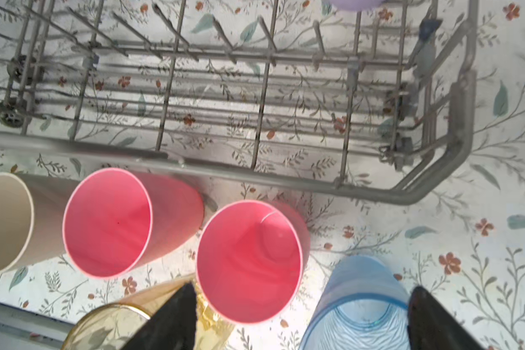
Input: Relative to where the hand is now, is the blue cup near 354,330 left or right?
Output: Hmm, right.
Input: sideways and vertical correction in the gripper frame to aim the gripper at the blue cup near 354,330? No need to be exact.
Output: It's 0.05m right and 0.19m down.
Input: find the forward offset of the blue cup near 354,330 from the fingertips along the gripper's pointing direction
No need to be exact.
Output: 0.11m forward.
